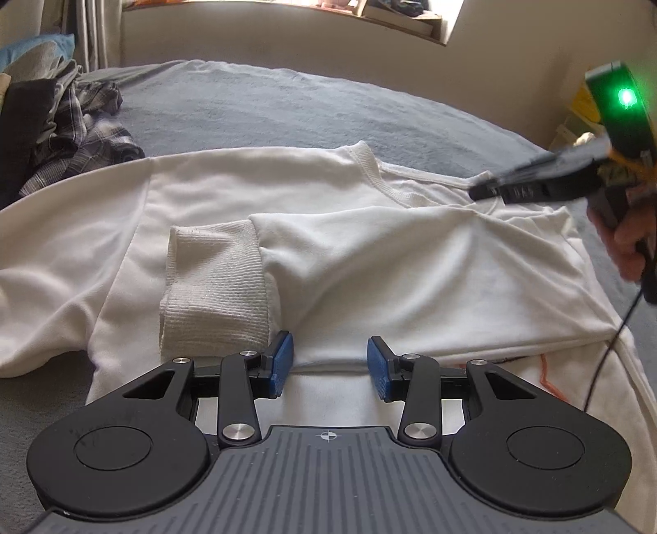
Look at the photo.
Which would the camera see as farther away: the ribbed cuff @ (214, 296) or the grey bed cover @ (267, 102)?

grey bed cover

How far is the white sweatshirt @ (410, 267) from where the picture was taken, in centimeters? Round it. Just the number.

21

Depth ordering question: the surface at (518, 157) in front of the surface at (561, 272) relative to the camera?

No.

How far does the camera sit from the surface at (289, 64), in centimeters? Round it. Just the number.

99

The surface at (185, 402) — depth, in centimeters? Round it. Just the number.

8

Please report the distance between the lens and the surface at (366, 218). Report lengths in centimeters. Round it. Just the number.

21

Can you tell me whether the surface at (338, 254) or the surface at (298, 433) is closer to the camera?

surface at (298, 433)

